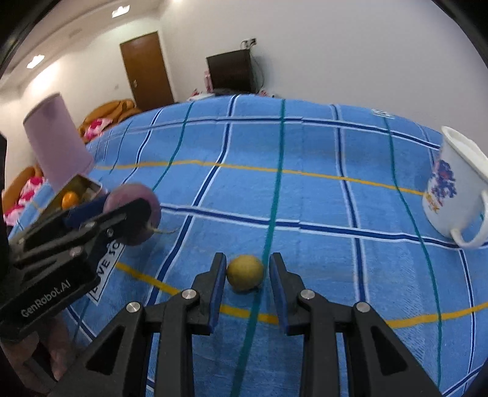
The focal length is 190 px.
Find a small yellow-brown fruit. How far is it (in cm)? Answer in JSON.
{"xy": [246, 269], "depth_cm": 11.2}
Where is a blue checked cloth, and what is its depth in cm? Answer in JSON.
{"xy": [344, 229], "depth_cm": 14.7}
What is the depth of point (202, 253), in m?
0.150
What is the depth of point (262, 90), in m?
1.456
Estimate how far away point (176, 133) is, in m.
0.272
